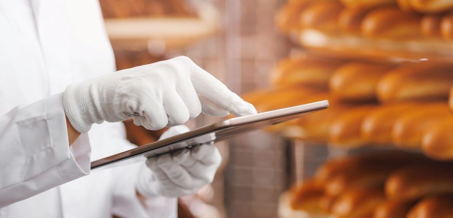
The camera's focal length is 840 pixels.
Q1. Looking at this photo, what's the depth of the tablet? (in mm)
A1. 827 millimetres

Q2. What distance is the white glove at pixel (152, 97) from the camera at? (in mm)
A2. 817 millimetres

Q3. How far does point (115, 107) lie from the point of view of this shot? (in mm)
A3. 831 millimetres

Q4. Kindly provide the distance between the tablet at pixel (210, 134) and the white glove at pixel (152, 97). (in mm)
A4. 68 millimetres

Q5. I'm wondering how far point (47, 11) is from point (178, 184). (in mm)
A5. 268 millimetres

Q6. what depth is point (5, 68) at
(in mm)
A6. 946 millimetres

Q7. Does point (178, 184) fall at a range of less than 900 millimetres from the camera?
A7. No

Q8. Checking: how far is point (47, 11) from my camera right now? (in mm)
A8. 1027 millimetres

